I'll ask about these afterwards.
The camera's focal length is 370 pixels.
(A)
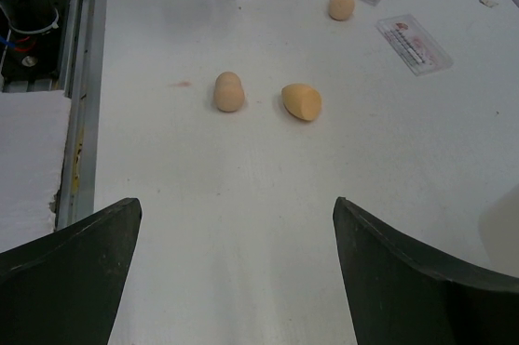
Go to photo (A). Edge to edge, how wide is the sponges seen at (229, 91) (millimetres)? 38
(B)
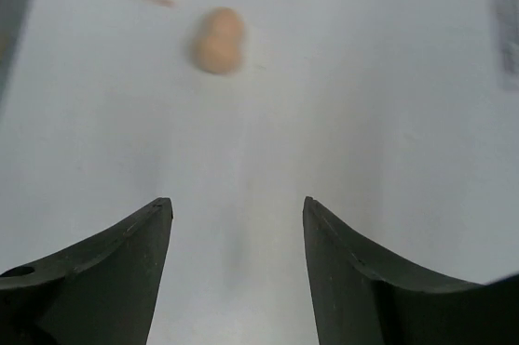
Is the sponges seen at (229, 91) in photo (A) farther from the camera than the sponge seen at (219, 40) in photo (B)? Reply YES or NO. YES.
